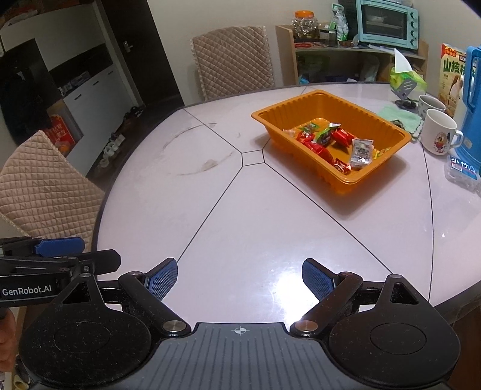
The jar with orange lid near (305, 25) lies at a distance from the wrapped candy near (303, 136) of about 1022 millimeters.
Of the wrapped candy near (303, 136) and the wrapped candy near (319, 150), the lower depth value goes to the wrapped candy near (319, 150).
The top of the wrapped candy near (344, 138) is 36 millimeters above the work surface.
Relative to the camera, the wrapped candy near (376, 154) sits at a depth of 395 millimeters.
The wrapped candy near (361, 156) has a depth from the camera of 373 millimeters.
